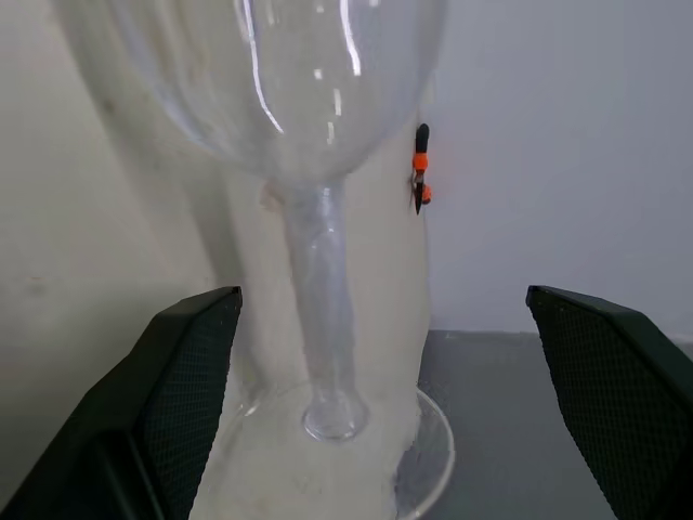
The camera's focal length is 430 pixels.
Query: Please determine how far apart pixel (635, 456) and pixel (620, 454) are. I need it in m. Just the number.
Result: 0.003
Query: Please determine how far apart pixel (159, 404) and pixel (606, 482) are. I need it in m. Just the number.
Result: 0.074
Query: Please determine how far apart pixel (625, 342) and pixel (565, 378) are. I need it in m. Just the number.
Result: 0.019
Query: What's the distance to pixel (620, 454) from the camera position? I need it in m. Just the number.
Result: 0.070
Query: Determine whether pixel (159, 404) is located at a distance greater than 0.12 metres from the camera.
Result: No.
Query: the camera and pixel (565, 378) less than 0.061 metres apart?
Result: No.
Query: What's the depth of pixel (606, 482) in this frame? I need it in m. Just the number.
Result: 0.072
